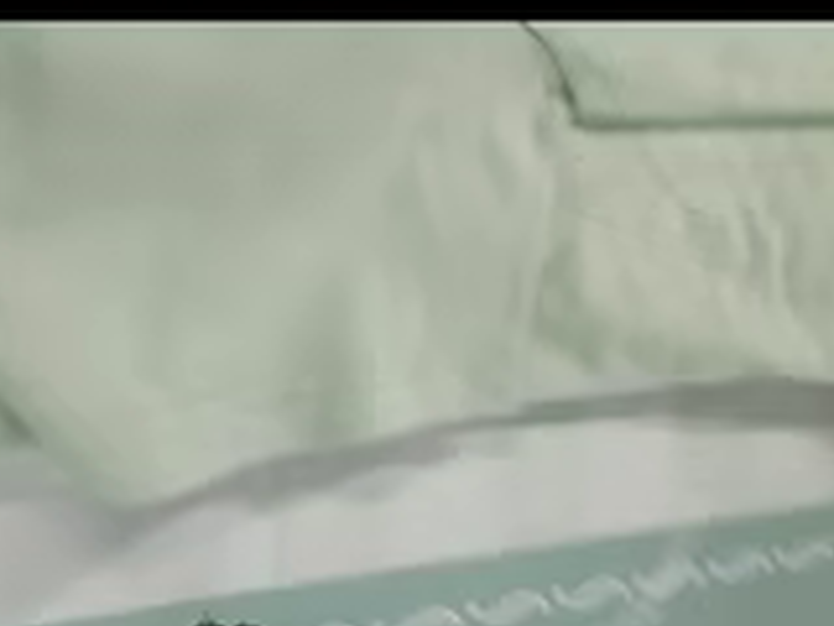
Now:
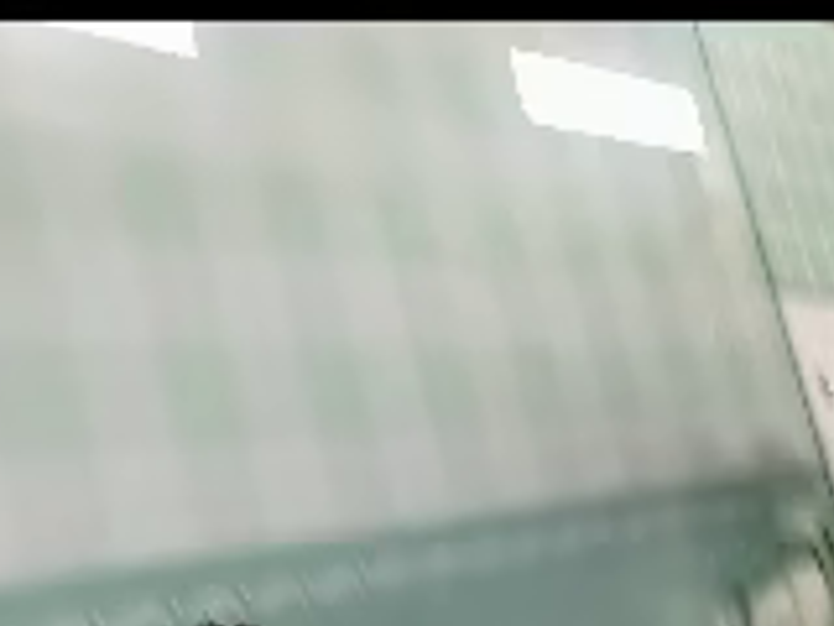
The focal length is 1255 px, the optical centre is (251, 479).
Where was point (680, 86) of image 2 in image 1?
out of view
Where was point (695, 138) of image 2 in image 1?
out of view
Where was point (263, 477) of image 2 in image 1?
[752, 441]
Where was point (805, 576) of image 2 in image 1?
out of view
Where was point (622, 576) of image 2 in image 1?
out of view
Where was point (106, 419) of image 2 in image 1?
[602, 379]
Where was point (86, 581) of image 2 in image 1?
[554, 563]
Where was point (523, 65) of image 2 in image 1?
out of view
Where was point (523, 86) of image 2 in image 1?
out of view
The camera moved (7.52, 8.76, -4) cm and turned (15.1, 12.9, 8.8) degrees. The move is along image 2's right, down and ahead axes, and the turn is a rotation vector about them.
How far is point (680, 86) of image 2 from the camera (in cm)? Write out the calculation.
In image 1: out of view, so can't triangulate
Estimated depth ≈ 86.0 cm
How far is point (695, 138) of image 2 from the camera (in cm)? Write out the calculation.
In image 1: out of view, so can't triangulate
Estimated depth ≈ 85.5 cm
